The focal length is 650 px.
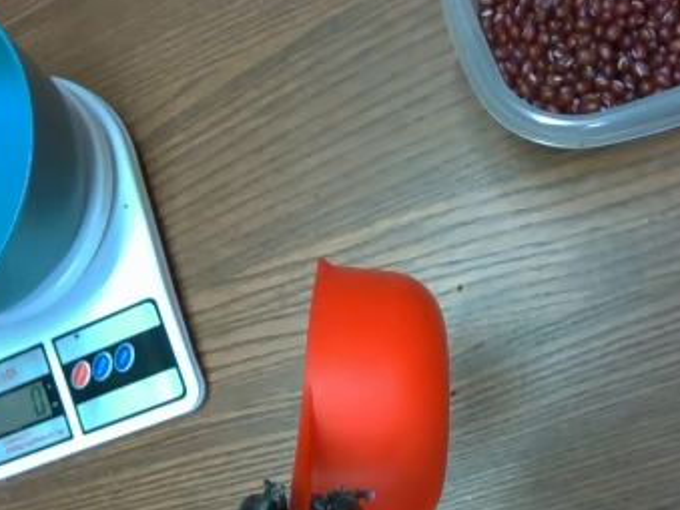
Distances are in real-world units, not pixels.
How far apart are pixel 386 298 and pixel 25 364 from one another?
0.289 meters

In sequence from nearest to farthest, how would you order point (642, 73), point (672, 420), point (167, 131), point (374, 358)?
point (374, 358)
point (642, 73)
point (672, 420)
point (167, 131)

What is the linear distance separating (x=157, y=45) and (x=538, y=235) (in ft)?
0.812

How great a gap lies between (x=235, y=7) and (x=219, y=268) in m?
0.152

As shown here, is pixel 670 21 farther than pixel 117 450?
No

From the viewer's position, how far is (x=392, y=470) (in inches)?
4.89

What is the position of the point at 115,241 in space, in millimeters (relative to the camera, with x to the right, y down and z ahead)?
(-122, -7, 350)

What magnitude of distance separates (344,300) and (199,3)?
1.014ft

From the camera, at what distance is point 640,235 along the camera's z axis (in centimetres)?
30.5

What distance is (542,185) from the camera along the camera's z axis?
0.320 metres

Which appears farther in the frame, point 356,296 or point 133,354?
point 133,354

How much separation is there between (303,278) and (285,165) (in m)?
0.063

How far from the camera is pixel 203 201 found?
368mm

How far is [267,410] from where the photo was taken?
337 millimetres

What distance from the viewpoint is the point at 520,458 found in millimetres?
301

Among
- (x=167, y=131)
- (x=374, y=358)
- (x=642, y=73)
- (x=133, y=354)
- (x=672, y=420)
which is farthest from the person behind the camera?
(x=167, y=131)

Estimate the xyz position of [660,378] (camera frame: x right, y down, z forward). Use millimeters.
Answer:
(143, 55, 292)

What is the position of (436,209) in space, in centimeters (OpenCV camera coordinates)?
(4.8, -2.2, 33.2)

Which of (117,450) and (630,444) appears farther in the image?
(117,450)

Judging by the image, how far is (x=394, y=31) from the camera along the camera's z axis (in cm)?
35.5

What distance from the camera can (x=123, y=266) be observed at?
0.347 meters

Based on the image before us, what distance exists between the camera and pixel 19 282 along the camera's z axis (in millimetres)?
301

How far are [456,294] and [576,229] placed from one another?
64 mm
